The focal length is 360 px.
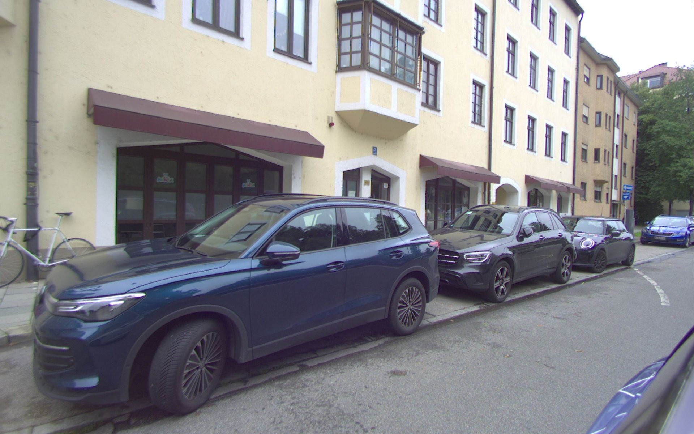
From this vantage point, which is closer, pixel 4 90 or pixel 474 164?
pixel 4 90

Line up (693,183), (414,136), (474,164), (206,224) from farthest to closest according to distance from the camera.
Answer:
(693,183) > (474,164) > (414,136) > (206,224)

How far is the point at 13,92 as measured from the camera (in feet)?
19.1

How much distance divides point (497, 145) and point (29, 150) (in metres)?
17.0

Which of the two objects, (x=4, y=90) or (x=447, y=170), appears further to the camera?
(x=447, y=170)

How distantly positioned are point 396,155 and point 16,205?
9726 mm

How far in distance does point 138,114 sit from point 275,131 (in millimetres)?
3004

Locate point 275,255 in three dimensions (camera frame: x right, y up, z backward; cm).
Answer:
(-88, -54, -474)

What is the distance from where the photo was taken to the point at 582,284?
7.52 metres

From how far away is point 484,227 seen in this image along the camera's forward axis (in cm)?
720

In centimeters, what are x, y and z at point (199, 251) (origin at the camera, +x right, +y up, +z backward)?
(-131, -35, -330)

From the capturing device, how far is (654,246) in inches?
627

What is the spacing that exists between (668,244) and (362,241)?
2071cm

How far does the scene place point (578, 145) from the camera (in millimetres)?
24685

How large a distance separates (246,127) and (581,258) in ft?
29.1

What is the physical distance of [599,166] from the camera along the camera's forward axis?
28036 mm

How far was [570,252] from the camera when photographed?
7938mm

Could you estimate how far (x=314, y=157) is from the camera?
991 cm

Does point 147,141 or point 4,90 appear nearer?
point 4,90

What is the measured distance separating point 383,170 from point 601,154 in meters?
24.8

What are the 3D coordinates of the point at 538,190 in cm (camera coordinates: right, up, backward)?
(1182, 129, -2159)

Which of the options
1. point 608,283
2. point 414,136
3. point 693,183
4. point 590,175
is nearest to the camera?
point 608,283

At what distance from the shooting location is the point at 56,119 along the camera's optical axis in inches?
244
